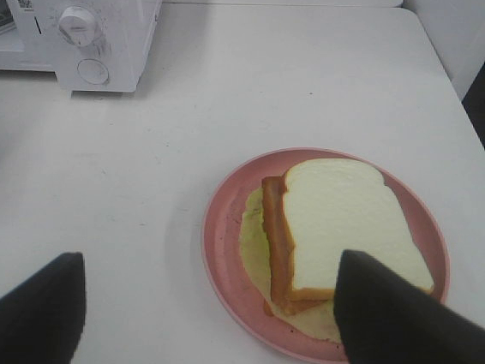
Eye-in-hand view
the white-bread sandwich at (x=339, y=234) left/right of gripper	right
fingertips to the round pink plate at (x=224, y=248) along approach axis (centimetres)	22.7
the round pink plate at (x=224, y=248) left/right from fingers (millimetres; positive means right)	16
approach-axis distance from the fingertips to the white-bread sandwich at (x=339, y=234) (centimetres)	19.5
